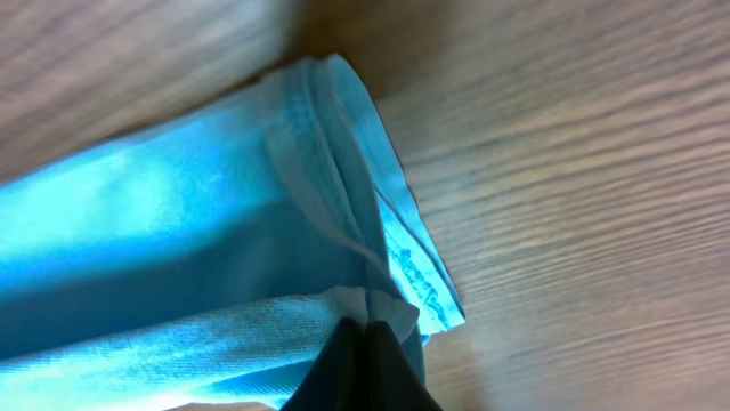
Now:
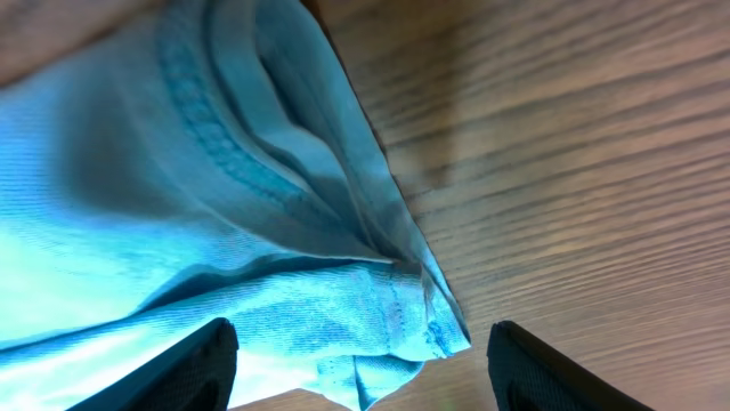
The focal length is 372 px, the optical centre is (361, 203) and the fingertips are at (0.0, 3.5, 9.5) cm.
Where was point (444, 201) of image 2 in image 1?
[442, 204]
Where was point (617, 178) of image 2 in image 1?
[561, 190]
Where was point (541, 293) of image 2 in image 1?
[519, 282]
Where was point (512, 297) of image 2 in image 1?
[497, 284]
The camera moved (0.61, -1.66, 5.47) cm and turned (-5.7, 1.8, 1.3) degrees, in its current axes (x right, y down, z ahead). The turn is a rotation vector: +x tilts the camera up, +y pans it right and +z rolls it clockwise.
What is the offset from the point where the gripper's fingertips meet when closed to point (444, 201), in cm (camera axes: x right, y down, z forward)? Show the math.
Same point in image 1: (442, 204)
Lens distortion: small
Corrected for the turn = (442, 204) rotated by (5.7, -1.8, -1.3) degrees = (430, 165)
Disparity in y = 165 - 201 = -36 px
Pixels from centre = 165 - 203 = -38 px
Depth = (focal length · move down - pixels from centre · move ahead) / disparity = (372 · (-1.66) - (-38) · 5.47) / (-36) = (-617.52 - (-207.86)) / (-36) = -409.66 / (-36) = 11.4 cm
Right of the camera = (x - centre x) · depth / focal length = (444 - 361) · 11.4 / 372 = 2.5 cm
Down from the camera = (y - centre y) · depth / focal length = (201 - 203) · 11.4 / 372 = -0.1 cm
From the fingertips = (right, down, depth) - fingertips = (2.5, -0.1, 11.4) - (0.0, 3.5, 9.5) = (2.5, -3.6, 1.9) cm
Between the fingers? no
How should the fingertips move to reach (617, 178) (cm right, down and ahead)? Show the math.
Same point in image 1: (561, 190)
Lens distortion: small
Corrected for the turn = (561, 190) rotated by (5.7, -1.8, -1.3) degrees = (547, 149)
Disparity in x = 547 - 617 = -70 px
Pixels from centre = 547 - 361 = 186 px
Depth = (focal length · move right - pixels from centre · move ahead) / disparity = (372 · 0.61 - 186 · 5.47) / (-70) = (226.92 - 1017.42) / (-70) = -790.5 / (-70) = 11.3 cm
Right of the camera = (x - centre x) · depth / focal length = (617 - 361) · 11.3 / 372 = 7.8 cm
Down from the camera = (y - centre y) · depth / focal length = (178 - 203) · 11.3 / 372 = -0.8 cm
From the fingertips = (right, down, depth) - fingertips = (7.8, -0.8, 11.3) - (0.0, 3.5, 9.5) = (7.8, -4.3, 1.8) cm
Between the fingers? no
